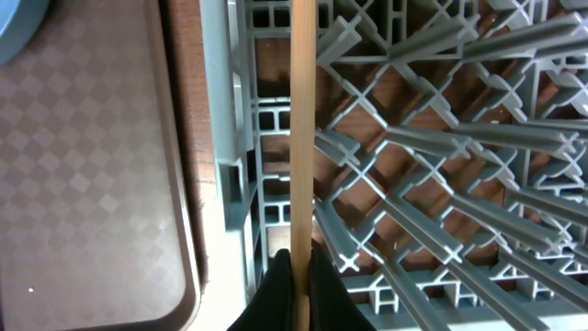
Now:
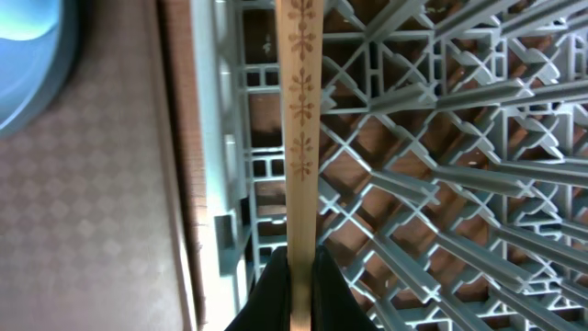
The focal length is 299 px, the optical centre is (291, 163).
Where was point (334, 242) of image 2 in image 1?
[344, 202]
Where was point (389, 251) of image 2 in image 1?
[403, 211]
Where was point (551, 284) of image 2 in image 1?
[564, 249]
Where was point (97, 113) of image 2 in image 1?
[86, 55]
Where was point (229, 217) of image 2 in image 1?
[235, 168]
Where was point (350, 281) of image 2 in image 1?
[360, 242]
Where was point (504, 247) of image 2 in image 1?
[521, 211]
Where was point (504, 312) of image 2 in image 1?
[514, 275]
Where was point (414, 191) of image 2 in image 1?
[441, 144]
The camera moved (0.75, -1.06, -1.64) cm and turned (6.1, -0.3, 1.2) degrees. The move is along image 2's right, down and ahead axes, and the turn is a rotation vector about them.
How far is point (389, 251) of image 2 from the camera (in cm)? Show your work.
Match in image 1: (403, 211)
Lens distortion: small
Without the rotation = (403, 211) rotated by (-6.1, 0.3, -1.2) degrees = (409, 242)
Parallax in x = 409 - 389 = 20 px
Pixels from centre = 409 - 291 = 118 px
Depth = (focal length * move right - pixels from centre * move ahead) / parallax = (299 * 0.75 - 118 * (-1.64)) / 20 = (224.25 - (-193.52)) / 20 = 417.77 / 20 = 20.9 cm
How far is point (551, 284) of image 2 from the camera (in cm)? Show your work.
Match in image 1: (564, 249)
Lens distortion: small
Without the rotation = (564, 249) rotated by (-6.1, 0.3, -1.2) degrees = (579, 279)
Parallax in x = 579 - 551 = 28 px
Pixels from centre = 579 - 291 = 288 px
Depth = (focal length * move right - pixels from centre * move ahead) / parallax = (299 * 0.75 - 288 * (-1.64)) / 28 = (224.25 - (-472.32)) / 28 = 696.57 / 28 = 24.9 cm
